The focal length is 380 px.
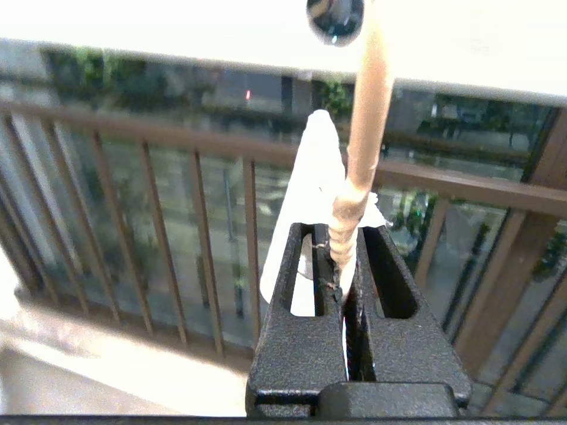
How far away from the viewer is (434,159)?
2.230ft

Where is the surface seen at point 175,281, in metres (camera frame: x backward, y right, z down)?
(-1.151, -0.319, 0.206)

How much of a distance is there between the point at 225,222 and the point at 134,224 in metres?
0.289

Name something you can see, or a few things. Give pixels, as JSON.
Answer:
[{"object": "thin wire hanger", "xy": [362, 136]}]

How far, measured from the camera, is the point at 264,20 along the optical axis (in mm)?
634

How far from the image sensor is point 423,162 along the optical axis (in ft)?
2.257

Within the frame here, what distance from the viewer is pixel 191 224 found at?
3.214 feet

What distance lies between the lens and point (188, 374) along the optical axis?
1262 millimetres

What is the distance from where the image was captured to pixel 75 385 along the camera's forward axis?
1557mm

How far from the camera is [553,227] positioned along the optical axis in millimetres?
650

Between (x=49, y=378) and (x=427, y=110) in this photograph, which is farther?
(x=49, y=378)

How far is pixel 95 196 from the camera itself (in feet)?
3.446

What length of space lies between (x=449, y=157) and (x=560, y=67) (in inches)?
8.12

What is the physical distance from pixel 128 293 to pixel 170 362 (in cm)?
27.3

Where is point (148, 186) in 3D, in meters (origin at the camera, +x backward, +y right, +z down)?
(-0.940, -0.324, -0.062)

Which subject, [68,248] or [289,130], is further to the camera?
[68,248]

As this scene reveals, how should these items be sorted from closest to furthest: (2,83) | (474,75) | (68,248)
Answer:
(474,75) < (2,83) < (68,248)

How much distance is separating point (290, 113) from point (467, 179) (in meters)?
0.330
